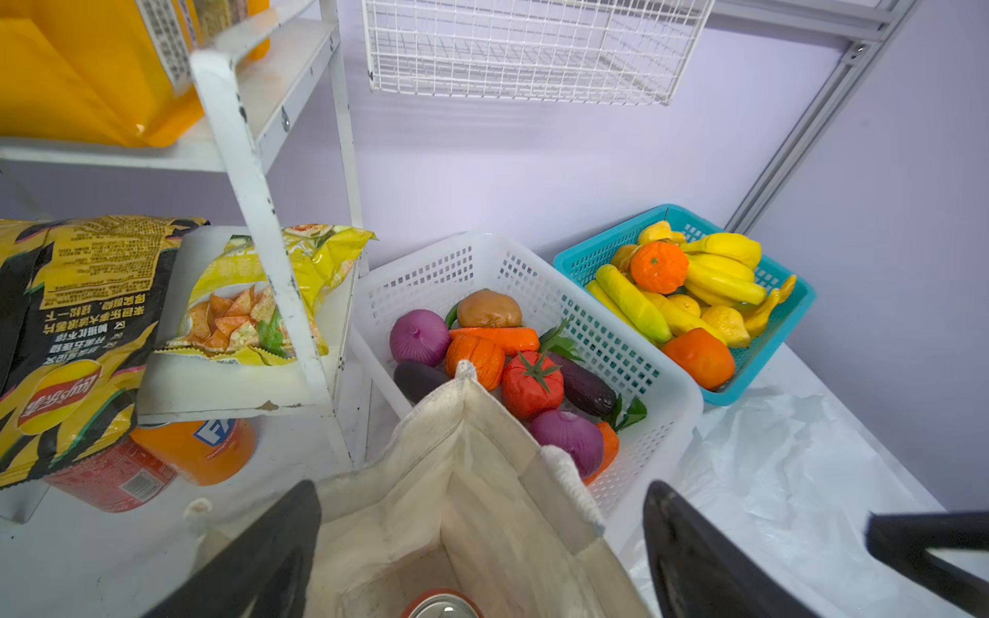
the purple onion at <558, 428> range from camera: 340 millimeters.
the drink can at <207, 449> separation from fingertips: 325 millimeters.
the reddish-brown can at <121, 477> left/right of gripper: Left.
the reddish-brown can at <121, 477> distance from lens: 291 millimeters.
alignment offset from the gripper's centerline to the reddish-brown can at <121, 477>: Left by 302 millimeters, down by 164 millimeters.
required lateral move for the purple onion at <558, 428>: Right.
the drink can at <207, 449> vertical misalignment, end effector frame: Down by 153 millimeters.
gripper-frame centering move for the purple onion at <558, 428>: Right by 75 millimeters, down by 166 millimeters.
